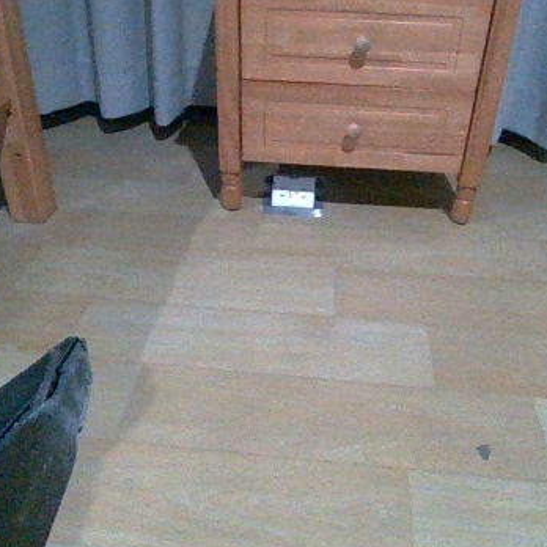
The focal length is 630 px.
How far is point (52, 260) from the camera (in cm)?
102.8
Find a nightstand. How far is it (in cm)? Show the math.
Pixel: (367, 16)
Opposite edges: (217, 47), (506, 65)
Apparent size = √((506 - 217)² + (65 - 47)²) = 290 px
Actual size ≈ 43.1 cm
Distance from the camera = focal length × actual size / apparent size = 630 × 43.1 / 290 = 93.6 cm
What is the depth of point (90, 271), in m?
1.002
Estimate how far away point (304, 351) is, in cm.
84.7
